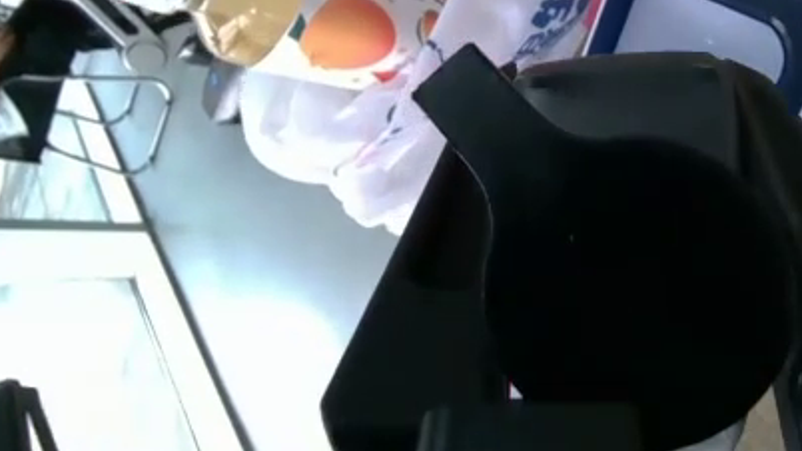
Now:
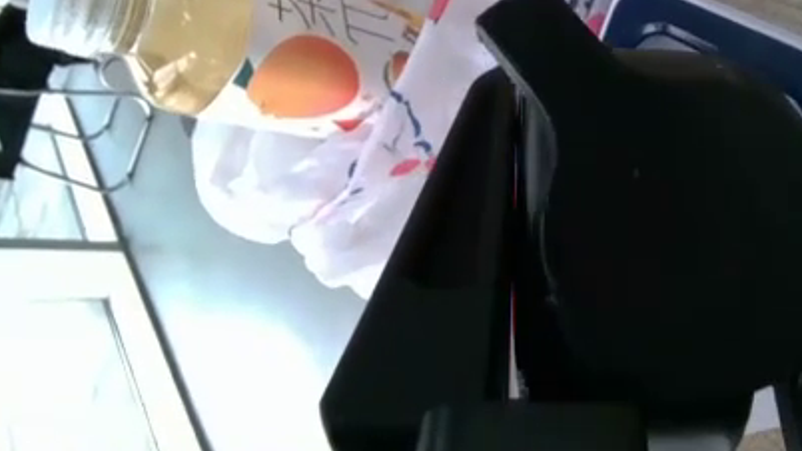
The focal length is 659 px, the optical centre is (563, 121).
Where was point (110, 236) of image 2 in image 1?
[135, 217]
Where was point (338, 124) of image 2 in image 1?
[376, 76]
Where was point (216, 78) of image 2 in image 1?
[271, 33]
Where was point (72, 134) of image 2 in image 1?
[94, 119]
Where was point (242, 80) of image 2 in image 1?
[295, 33]
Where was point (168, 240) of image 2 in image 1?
[192, 221]
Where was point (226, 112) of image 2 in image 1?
[280, 63]
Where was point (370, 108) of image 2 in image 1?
[404, 60]
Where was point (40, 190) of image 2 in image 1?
[65, 174]
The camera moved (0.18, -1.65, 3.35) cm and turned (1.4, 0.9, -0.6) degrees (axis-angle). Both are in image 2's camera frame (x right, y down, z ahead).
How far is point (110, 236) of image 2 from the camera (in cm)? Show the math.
In image 1: (135, 217)
Lens distortion: small
Corrected for the turn = (135, 217) rotated by (-1.4, -0.9, 0.6) degrees = (117, 230)
Parallax in x = 117 - 110 = 7 px, too small to triangulate
Estimated depth ~ 255.0 cm
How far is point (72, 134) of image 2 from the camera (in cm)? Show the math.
In image 1: (94, 119)
Lens distortion: small
Corrected for the turn = (94, 119) rotated by (-1.4, -0.9, 0.6) degrees = (78, 130)
Parallax in x = 78 - 72 = 6 px, too small to triangulate
Estimated depth ~ 290.8 cm
